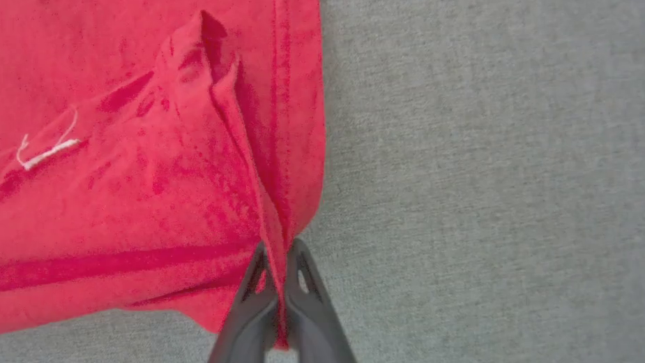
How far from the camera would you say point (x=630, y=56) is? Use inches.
6
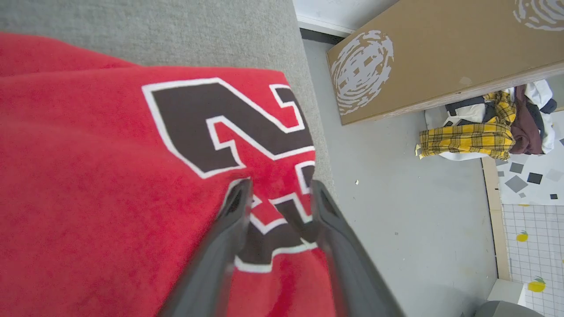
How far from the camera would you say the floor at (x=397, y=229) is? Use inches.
31
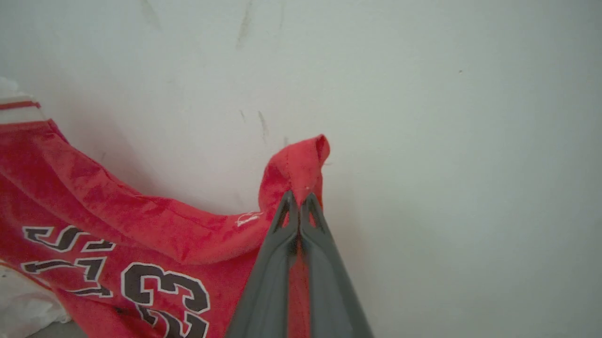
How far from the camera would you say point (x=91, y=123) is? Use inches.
8
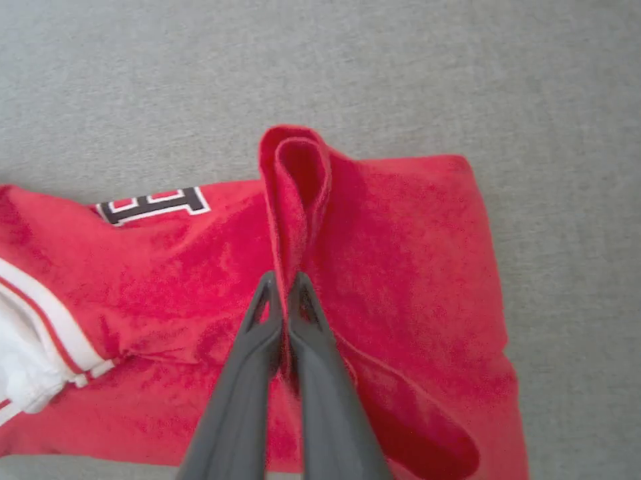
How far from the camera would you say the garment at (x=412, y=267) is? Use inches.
6
